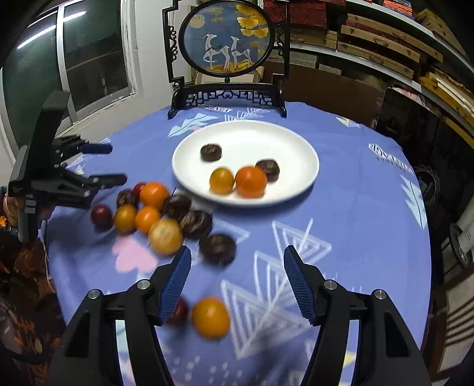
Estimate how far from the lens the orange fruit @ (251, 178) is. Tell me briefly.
Close to 9.6 inches.
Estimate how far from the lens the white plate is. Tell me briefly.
Close to 14.9 inches.
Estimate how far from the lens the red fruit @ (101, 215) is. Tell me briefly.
Close to 8.4 inches.
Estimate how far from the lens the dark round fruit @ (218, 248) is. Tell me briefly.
Close to 7.2 inches.
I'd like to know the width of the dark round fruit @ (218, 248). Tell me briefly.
Close to 1.5 inches.
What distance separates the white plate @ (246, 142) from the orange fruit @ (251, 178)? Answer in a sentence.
My estimate is 6.5 inches.
